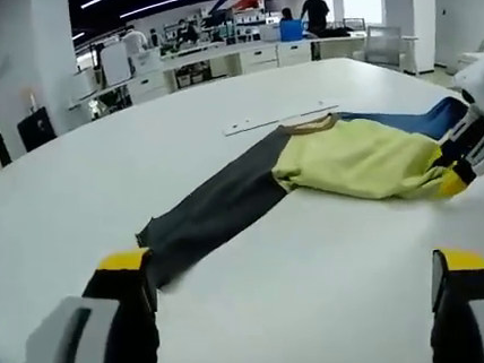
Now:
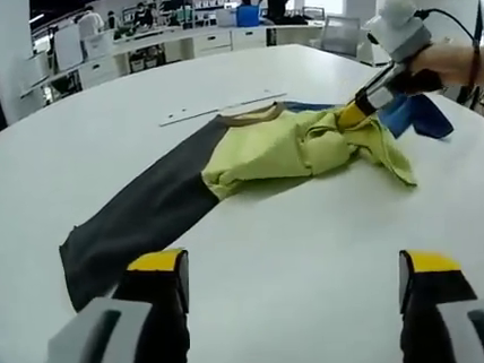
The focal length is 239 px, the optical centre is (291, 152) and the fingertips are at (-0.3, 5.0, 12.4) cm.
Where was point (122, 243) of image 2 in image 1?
[204, 231]
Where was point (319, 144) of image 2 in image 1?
[372, 152]
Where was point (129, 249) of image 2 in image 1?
[209, 236]
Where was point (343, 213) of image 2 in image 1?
[393, 211]
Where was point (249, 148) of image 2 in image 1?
[310, 154]
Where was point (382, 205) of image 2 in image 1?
[427, 205]
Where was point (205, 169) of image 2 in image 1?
[274, 169]
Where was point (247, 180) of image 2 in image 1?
[309, 180]
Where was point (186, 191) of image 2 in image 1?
[255, 189]
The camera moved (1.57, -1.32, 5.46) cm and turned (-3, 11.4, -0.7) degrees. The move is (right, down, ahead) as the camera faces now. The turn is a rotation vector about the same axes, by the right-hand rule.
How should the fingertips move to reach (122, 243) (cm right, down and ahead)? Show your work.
Same point in image 1: (204, 231)
Lens distortion: too large to triangulate
Estimated depth ≈ 19.1 cm
Right of the camera ≈ -17.7 cm
Down from the camera ≈ 9.6 cm
Offset = (right, down, depth) - fingertips = (-17.7, 9.6, 19.1) - (-0.3, 5.0, 12.4) = (-17.4, 4.6, 6.7) cm
Between the fingers? no
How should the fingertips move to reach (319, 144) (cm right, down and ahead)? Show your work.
Same point in image 1: (372, 152)
Lens distortion: small
Without the rotation = (372, 152) rotated by (3, -11.4, 0.7) degrees = (322, 140)
Disparity in y = 140 - 144 = -4 px, too small to triangulate
Estimated depth ≈ 31.4 cm
Right of the camera = (x - centre x) * depth / focal length = (319 - 291) * 31.4 / 239 = 3.7 cm
Down from the camera = (y - centre y) * depth / focal length = (144 - 152) * 31.4 / 239 = -1.1 cm
Offset = (right, down, depth) - fingertips = (3.7, -1.1, 31.4) - (-0.3, 5.0, 12.4) = (4.0, -6.1, 19.0) cm
Between the fingers? no
